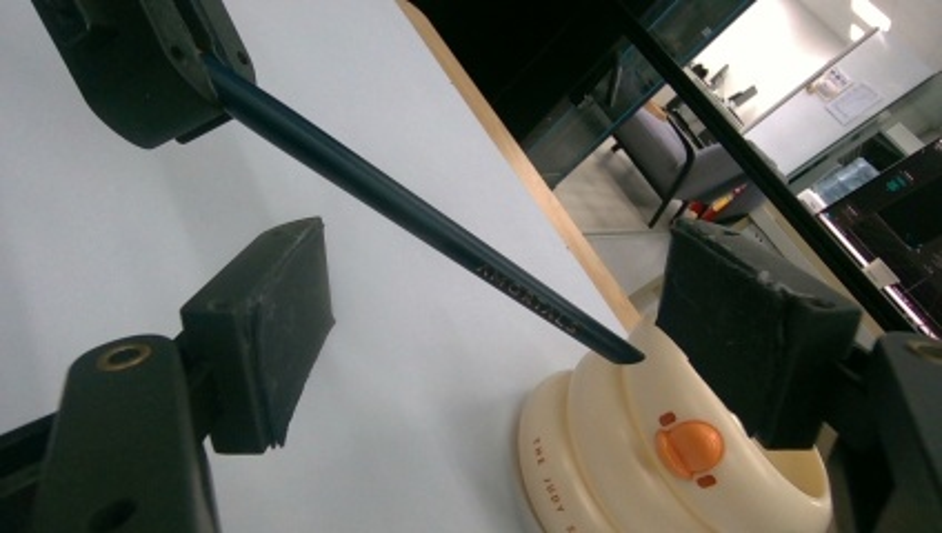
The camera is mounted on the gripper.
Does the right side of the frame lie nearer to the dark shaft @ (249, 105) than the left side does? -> no
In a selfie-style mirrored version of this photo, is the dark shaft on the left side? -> no
